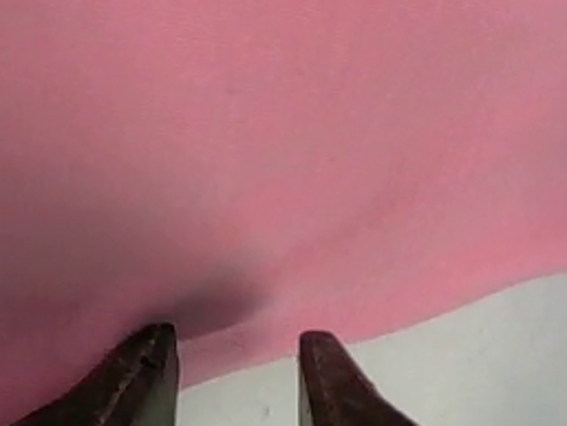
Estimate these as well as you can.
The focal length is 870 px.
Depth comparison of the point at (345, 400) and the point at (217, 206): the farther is the point at (217, 206).
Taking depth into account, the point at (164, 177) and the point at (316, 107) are 3 cm apart.
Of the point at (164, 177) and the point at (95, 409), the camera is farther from the point at (164, 177).
